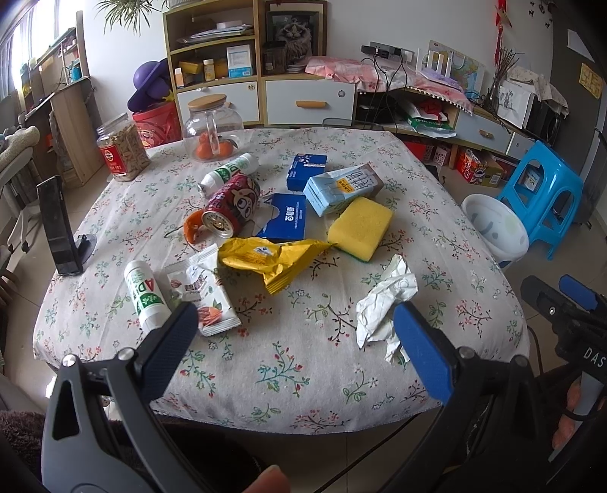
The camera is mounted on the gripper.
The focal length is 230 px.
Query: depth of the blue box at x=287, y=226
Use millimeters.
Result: about 296 mm
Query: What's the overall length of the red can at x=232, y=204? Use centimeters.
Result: about 9.3 cm
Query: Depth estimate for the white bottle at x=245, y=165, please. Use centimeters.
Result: about 37.8 cm
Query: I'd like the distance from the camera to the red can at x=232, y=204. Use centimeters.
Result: about 28.7 cm
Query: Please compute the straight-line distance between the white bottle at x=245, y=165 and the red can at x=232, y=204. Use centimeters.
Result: about 12.2 cm
